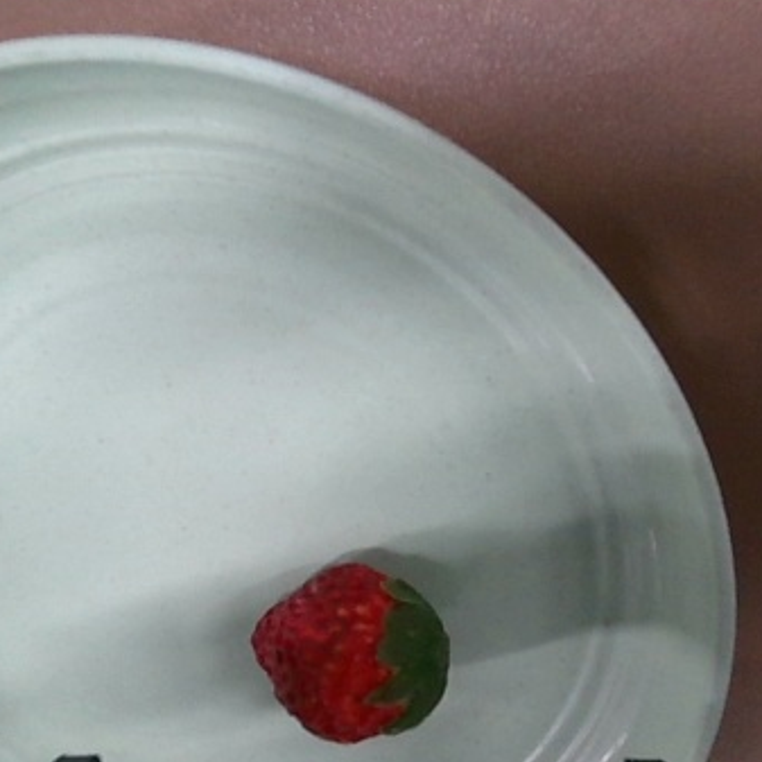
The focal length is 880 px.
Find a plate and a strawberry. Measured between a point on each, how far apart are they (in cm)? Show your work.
Plate: at (89, 335), depth ≈ 16.3 cm
Strawberry: at (351, 650), depth ≈ 15.3 cm
Gap in the image plane ≈ 7.5 cm
Depth gap = 16.3 - 15.3 = 1.0 cm
Total distance = √(gap in the image plane² + depth gap²) = √(7.5² + 1.0²) = 7.6 cm
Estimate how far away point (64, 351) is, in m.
0.165
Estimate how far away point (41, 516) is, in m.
0.179
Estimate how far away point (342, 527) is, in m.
0.172
